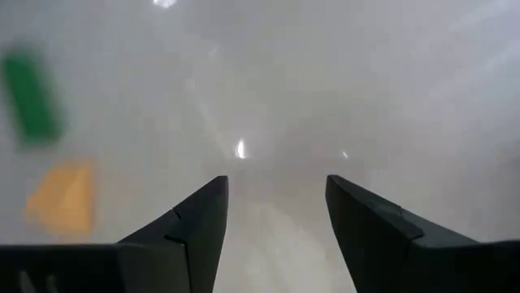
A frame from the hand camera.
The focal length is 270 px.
Q: If a hook dragged the green block at (30, 97) horizontally until it lined up with the picture's centre, would it move left or right?
A: Right
Q: Which side of the green block at (30, 97) is its near side to the gripper, right or left, as the camera sees it?
A: Right
Q: If pixels are streamed from the bottom row upward, does the orange block at (66, 195) arrive after the green block at (30, 97)?
A: No
